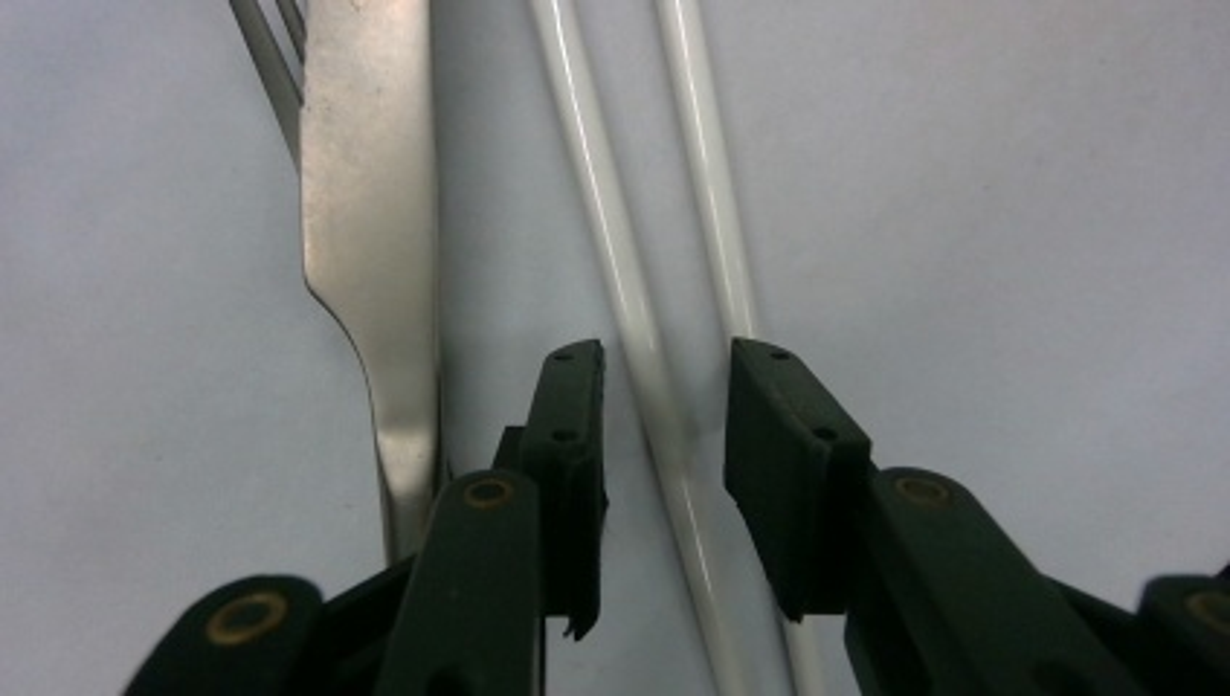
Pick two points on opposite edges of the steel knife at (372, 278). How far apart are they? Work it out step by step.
True span ≈ 1.9 cm
Edge pixels: (309, 281), (434, 277)
Span in pixels = √((434 - 309)² + (281 - 277)²) = 125 px
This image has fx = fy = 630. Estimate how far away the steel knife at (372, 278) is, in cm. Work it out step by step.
Depth = focal length · true span / span in pixels = 630 · 1.9 / 125 = 9.6 cm
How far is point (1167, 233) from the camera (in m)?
0.118
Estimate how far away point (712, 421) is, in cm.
11.8
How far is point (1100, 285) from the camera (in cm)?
11.9
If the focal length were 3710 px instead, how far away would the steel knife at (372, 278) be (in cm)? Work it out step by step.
Depth = focal length · true span / span in pixels = 3710 · 1.9 / 125 = 56.4 cm
